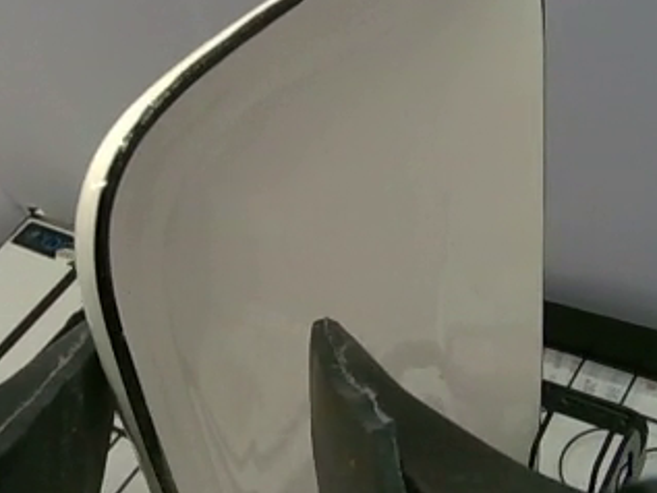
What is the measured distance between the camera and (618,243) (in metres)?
0.53

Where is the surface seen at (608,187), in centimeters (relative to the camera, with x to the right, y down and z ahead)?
(16.4, -3.5, 49.9)

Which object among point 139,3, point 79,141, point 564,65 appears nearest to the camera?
point 564,65

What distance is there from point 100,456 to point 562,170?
16.62 inches

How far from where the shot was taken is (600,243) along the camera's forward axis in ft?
1.75

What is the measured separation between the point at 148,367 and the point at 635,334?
496 millimetres

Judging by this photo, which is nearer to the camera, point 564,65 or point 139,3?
point 564,65

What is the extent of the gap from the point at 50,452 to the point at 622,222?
0.47 metres

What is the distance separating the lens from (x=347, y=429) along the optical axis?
107mm

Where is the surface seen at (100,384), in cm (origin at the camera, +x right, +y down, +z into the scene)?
(-3.7, 2.3, 13.0)

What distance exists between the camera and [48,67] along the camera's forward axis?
2.254ft

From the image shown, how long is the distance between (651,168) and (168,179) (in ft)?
1.36

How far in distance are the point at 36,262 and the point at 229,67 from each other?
75.9 centimetres

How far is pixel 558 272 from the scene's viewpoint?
57.3 cm

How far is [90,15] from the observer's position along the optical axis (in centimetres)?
61.1

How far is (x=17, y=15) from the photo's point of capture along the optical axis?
2.142 ft

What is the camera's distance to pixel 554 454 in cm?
55.4

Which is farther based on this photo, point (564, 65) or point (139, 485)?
point (139, 485)

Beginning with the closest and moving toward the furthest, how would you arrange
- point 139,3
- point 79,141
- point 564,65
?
1. point 564,65
2. point 139,3
3. point 79,141

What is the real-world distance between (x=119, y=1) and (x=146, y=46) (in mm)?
40

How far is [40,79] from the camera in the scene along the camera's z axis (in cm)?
70.5

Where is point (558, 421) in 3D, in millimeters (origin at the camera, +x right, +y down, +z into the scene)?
(155, 119, 570)
